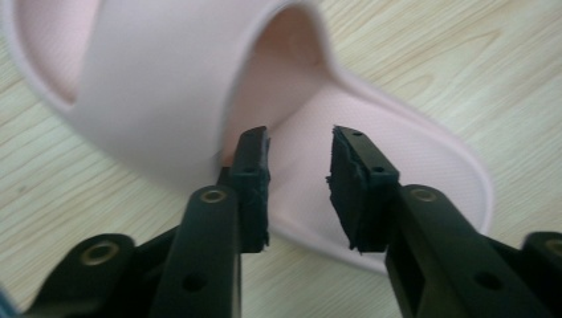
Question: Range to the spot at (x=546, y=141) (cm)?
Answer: Depth: 17.3 centimeters.

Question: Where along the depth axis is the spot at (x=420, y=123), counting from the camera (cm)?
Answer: Approximately 16.9 centimeters.

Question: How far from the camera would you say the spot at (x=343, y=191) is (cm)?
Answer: Estimated at 9.6 centimeters.

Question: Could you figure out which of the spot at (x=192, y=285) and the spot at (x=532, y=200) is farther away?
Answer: Looks like the spot at (x=532, y=200).

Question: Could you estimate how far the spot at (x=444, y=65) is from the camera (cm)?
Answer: Around 16.9 centimeters.

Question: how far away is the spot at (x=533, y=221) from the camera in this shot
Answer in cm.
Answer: Roughly 17.4 centimeters.

